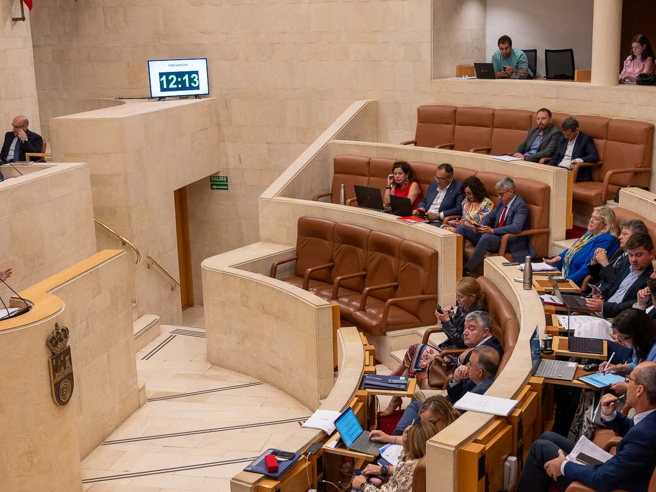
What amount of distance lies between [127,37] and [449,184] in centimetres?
704

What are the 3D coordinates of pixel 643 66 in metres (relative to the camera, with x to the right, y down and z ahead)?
(3.77, -2.15, 11.02)

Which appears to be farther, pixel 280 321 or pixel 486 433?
pixel 280 321

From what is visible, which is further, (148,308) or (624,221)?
(148,308)

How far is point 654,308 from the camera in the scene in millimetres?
5490

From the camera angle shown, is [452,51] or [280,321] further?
[452,51]

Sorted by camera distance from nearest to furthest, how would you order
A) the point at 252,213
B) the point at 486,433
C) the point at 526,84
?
1. the point at 486,433
2. the point at 526,84
3. the point at 252,213

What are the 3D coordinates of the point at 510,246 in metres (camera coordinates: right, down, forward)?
(1.73, 0.00, 8.75)

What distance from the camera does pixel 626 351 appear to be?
5580 millimetres

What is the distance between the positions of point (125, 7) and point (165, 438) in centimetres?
815

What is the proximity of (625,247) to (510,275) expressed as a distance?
123 cm

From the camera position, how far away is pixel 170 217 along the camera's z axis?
13132 mm

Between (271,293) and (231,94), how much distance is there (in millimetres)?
5763

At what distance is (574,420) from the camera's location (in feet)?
17.6

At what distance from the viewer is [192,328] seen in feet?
39.4

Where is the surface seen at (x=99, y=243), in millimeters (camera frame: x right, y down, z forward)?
(-2857, -22, 12009)

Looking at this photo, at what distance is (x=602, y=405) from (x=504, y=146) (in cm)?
682

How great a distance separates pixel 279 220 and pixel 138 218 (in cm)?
224

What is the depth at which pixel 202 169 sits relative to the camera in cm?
1414

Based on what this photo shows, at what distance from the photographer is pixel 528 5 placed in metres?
13.8

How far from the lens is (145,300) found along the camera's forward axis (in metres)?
12.6

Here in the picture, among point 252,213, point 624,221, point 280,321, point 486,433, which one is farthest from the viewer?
point 252,213

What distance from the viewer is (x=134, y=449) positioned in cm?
850
